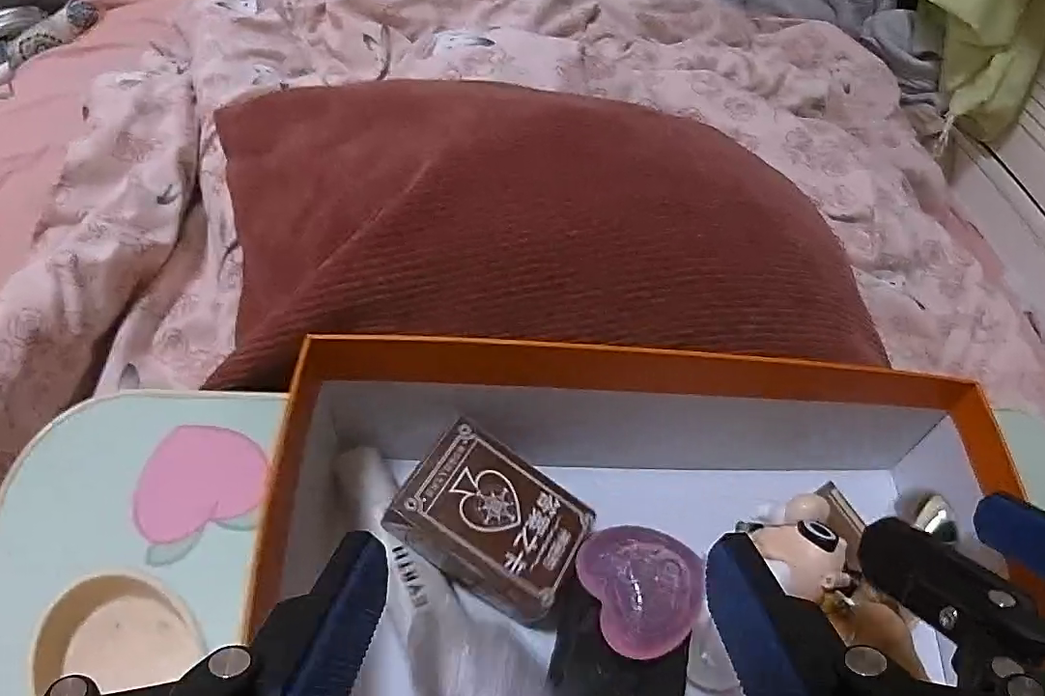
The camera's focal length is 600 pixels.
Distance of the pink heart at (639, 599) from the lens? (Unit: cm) Around 15.2 cm.
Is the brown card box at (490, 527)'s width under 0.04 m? No.
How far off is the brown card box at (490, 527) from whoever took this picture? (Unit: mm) Around 170 mm.
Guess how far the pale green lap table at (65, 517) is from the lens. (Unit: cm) Around 17.5 cm.
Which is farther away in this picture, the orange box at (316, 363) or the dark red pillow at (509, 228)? The dark red pillow.
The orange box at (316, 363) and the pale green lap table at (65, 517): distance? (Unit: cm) Around 13.7 cm.
